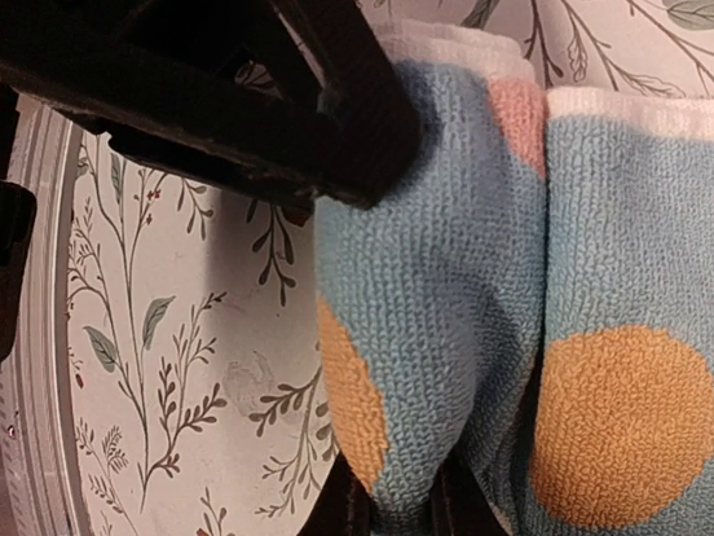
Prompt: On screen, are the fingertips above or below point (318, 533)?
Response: In the image, the fingertips are above point (318, 533).

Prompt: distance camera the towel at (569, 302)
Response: 0.078 m, roughly.

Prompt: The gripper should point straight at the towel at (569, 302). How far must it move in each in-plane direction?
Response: Slide 0.032 m right and 0.040 m up.

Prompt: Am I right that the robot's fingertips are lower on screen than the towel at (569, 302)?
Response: Yes.

